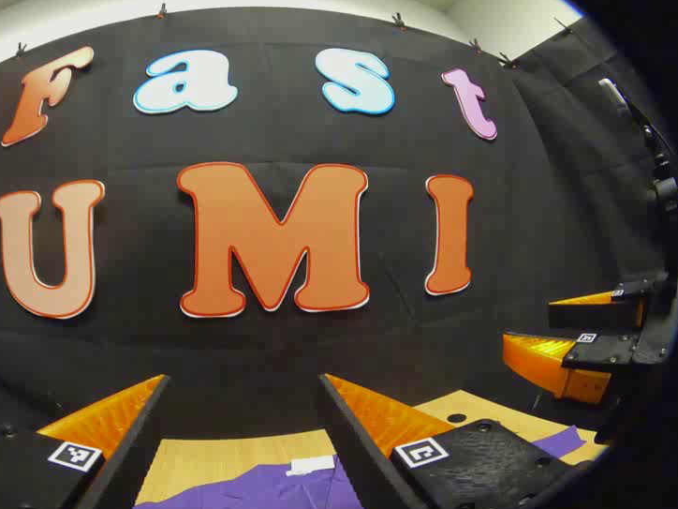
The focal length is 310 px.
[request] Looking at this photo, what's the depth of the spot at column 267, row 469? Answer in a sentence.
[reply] The spot at column 267, row 469 appears at a camera distance of 0.477 m.
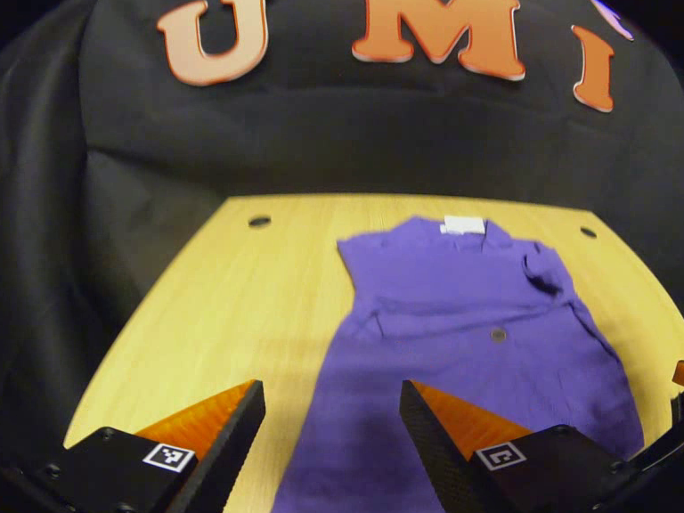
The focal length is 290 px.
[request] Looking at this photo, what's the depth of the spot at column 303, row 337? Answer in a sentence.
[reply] The spot at column 303, row 337 appears at a camera distance of 0.373 m.
